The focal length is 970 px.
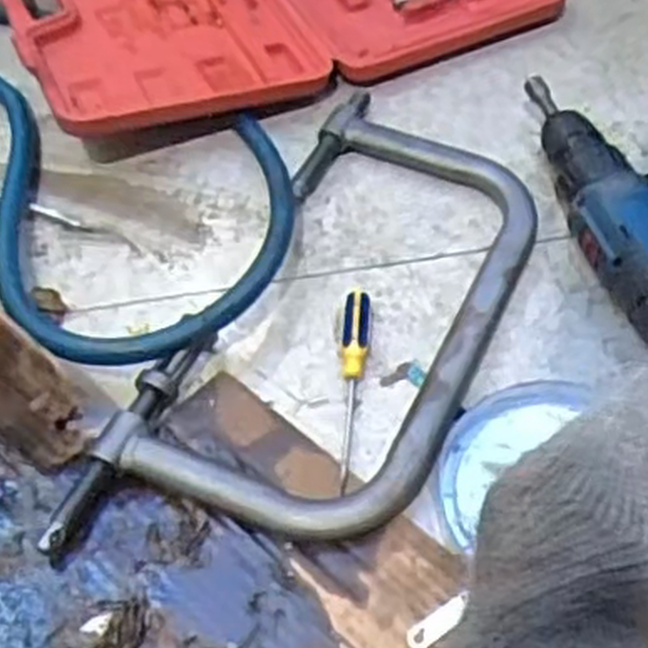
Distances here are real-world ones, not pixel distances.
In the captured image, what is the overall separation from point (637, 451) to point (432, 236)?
0.45 meters

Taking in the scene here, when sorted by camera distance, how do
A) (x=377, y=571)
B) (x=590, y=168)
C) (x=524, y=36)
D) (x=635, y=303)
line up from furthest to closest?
(x=524, y=36) > (x=590, y=168) > (x=635, y=303) > (x=377, y=571)

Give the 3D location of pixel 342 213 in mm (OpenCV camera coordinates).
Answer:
(12, -73, 635)

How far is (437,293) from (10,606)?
11.41 inches

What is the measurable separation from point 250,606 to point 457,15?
472mm

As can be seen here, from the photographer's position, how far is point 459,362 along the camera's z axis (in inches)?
21.09

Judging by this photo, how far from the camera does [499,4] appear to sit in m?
0.74

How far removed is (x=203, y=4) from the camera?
733 millimetres

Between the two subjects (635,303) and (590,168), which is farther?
(590,168)

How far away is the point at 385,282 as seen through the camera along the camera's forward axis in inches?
23.59

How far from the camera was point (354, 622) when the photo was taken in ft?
1.53

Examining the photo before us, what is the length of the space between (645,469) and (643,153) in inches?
21.22

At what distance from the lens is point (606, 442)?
176 mm

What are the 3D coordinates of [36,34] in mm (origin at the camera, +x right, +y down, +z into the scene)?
(-198, -200, 675)

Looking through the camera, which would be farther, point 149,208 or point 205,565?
point 149,208

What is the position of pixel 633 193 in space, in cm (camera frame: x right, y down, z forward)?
(18.4, -7.7, 56.4)

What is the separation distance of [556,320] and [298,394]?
0.16m

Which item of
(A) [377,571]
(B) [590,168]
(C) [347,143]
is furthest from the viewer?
(C) [347,143]

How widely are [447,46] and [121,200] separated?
10.60 inches

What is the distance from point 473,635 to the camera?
173 millimetres

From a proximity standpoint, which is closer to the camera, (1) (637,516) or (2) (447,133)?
(1) (637,516)

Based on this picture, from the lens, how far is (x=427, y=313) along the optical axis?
0.58 metres

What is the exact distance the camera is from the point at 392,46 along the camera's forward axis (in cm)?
71.1
